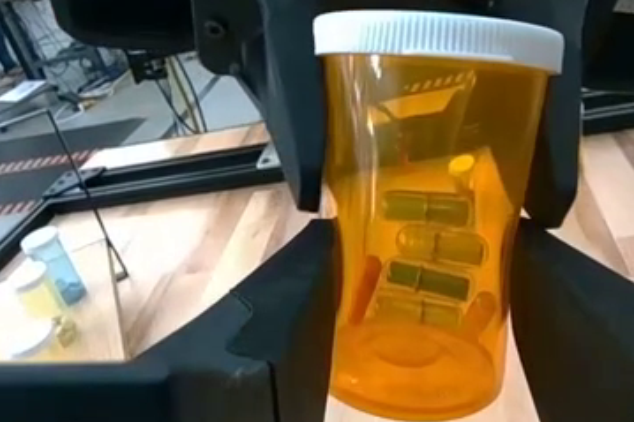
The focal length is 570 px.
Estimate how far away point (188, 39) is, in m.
0.167
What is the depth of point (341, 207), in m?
0.098
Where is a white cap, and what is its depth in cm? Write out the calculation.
Position in the image: (426, 34)
Opposite edges: (313, 28), (563, 48)
Apparent span = sqrt((563 - 313)^2 + (48 - 28)^2) = 251 px
Actual span ≈ 4.2 cm
Distance from the camera = focal length * actual span / apparent span = 570 * 4.2 / 251 = 9.5 cm
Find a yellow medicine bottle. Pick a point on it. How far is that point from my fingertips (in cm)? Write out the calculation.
Where the fingertips would meet: at (423, 246), depth ≈ 11.0 cm
Yellow medicine bottle: at (438, 76), depth ≈ 8.8 cm
Ahead = object depth - fingertip depth = 8.8 - 11.0 = -2.2 cm
Right of the fingertips ≈ 0.0 cm
Down from the fingertips ≈ -3.0 cm
Distance = sqrt(ahead^2 + right^2 + down^2) = sqrt((-2.2)^2 + 0.0^2 + (-3.0)^2) = 3.7 cm
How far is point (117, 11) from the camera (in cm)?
15.9
